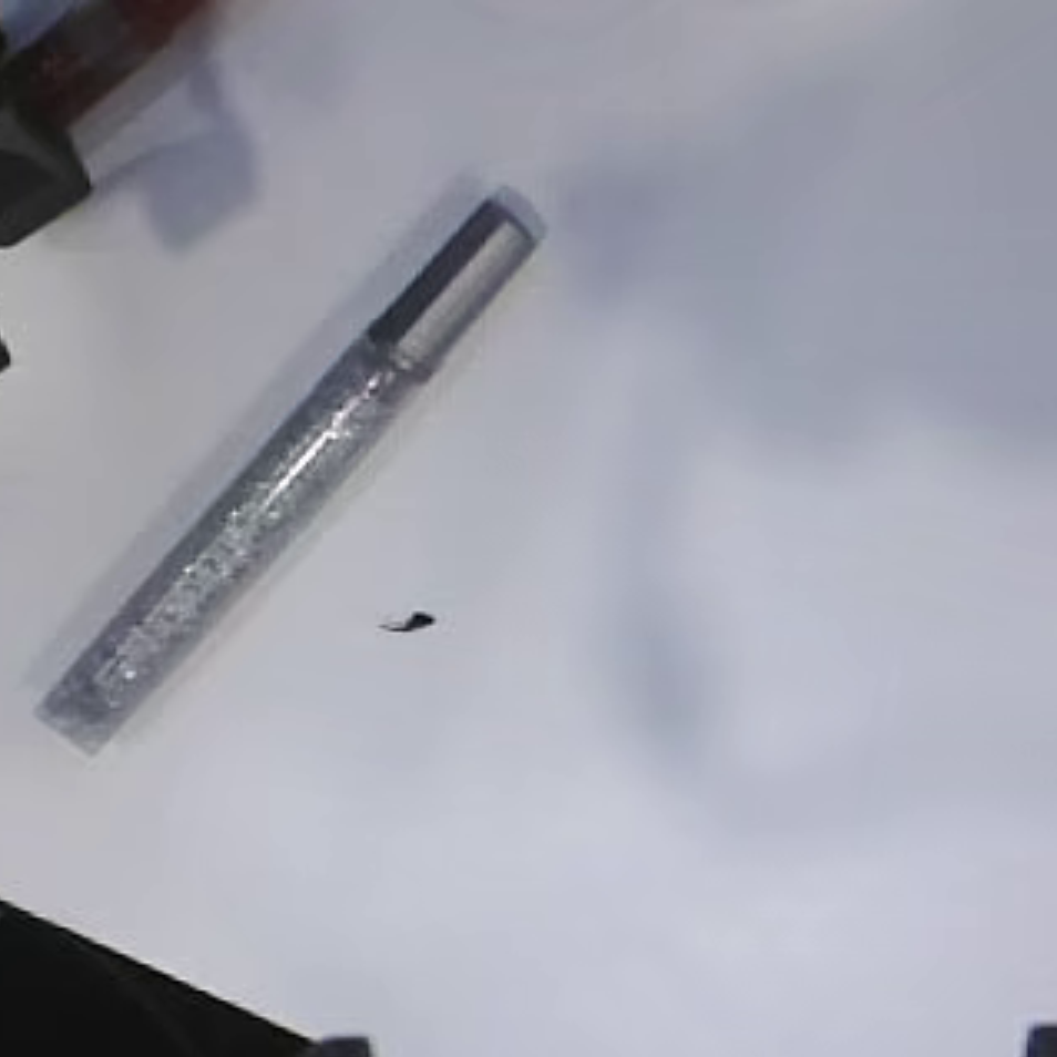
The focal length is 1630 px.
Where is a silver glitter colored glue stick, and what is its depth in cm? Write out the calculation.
Location: (330, 433)
Edges: (67, 735), (519, 221)
Size in the image = sqrt((519 - 67)^2 + (735 - 221)^2) = 684 px
Real size ≈ 12.8 cm
Distance = focal length * real size / size in the image = 1630 * 12.8 / 684 = 30.5 cm
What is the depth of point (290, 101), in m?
0.295
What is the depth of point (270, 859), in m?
0.322
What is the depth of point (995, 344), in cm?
28.9
